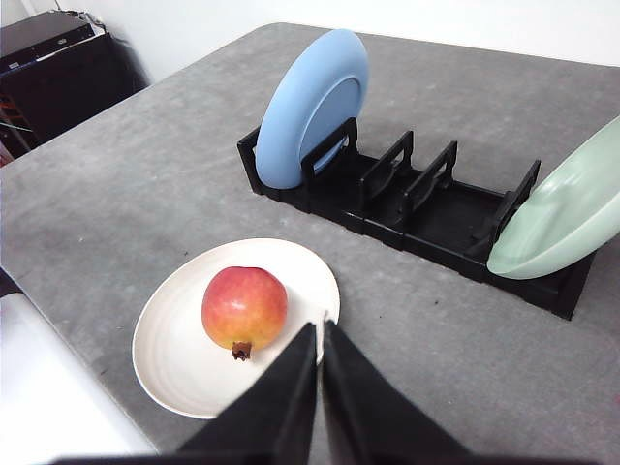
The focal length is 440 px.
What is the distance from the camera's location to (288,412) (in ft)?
0.25

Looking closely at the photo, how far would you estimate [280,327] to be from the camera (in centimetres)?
40.7

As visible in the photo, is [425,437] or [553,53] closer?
[425,437]

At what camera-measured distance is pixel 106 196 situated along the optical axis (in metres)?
0.65

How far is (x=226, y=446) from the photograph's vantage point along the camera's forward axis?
0.07 meters

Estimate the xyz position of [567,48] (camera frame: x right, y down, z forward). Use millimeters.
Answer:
(396, -291, 700)

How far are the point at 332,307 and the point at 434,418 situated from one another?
0.13 meters

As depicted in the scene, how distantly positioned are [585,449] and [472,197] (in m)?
0.28

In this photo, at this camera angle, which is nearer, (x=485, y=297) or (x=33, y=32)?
(x=485, y=297)

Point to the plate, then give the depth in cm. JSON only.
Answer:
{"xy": [170, 334], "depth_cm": 43.7}

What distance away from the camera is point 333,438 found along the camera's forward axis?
0.09 meters

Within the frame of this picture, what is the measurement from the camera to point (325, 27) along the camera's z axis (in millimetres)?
995

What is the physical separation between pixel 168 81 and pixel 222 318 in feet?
2.33

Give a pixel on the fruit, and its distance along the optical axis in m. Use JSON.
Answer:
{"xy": [244, 306], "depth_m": 0.384}

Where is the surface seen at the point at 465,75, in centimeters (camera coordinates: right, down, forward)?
(24.4, -26.0, 73.1)

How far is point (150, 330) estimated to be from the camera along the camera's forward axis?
1.422 ft

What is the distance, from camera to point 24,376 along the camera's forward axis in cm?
44.2

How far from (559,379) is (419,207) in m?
0.22

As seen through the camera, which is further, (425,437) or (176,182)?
(176,182)
